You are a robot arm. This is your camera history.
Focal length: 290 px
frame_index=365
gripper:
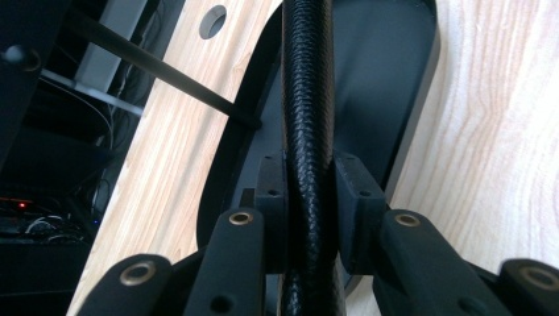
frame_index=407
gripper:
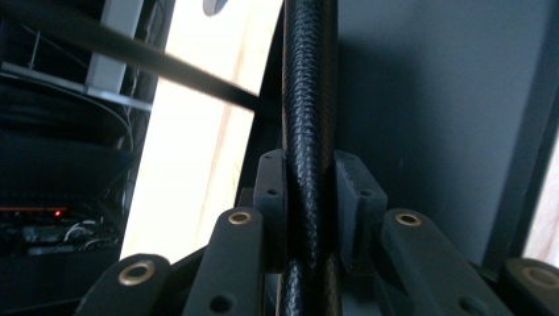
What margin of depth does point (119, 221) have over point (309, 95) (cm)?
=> 146.3
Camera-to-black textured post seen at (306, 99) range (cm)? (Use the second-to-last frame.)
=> 10.6
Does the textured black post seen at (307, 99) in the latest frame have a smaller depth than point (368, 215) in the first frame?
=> no
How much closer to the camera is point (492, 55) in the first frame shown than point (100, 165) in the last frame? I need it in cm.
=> 120.4
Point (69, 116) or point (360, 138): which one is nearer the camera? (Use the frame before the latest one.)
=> point (360, 138)
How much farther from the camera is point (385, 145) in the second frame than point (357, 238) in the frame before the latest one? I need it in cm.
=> 9.2
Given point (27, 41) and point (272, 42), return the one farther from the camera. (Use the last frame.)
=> point (27, 41)
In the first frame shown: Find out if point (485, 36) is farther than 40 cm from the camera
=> no
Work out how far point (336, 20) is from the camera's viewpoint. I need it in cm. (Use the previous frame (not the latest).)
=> 26.2
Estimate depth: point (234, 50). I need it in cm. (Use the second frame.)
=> 27.4
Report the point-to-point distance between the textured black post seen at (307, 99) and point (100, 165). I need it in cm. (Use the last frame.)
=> 156.5
